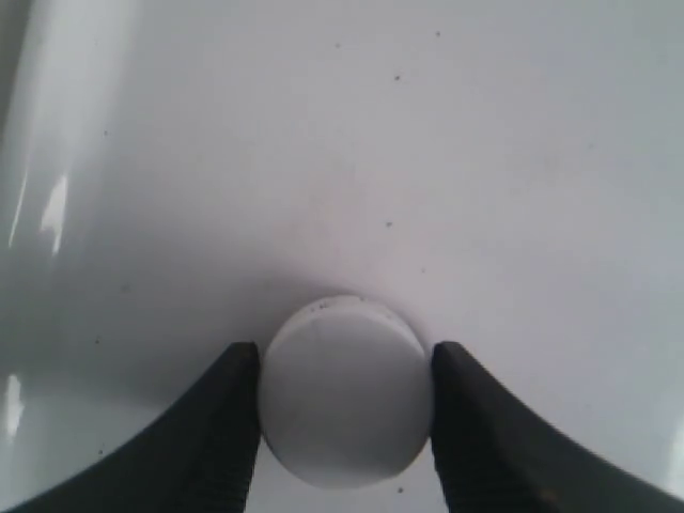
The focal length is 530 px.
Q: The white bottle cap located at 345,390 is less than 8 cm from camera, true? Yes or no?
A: No.
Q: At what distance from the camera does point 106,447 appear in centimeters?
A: 12.2
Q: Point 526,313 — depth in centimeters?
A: 12.3
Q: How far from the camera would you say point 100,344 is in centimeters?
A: 12.2
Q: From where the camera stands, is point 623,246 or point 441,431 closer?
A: point 441,431
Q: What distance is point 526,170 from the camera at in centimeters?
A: 12.3
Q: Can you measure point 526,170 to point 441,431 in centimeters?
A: 6.1
